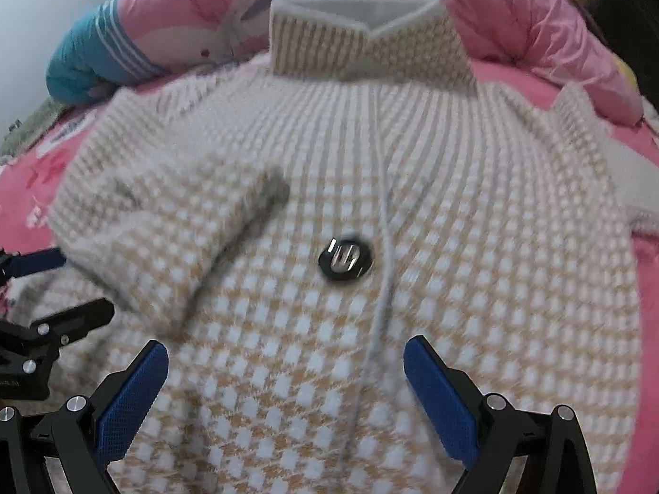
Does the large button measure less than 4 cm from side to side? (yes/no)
yes
